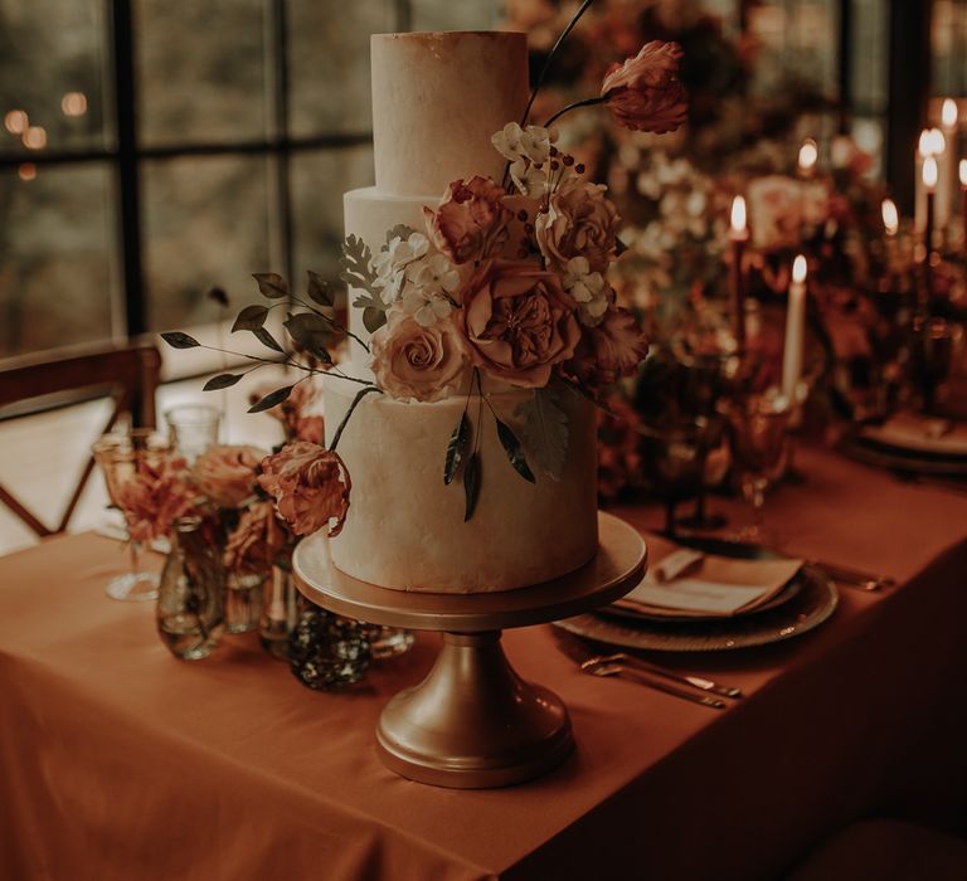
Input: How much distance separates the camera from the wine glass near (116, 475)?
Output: Roughly 91.8 inches.
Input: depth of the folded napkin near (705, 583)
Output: About 88.5 inches.
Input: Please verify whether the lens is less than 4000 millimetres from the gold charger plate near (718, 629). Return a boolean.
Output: True
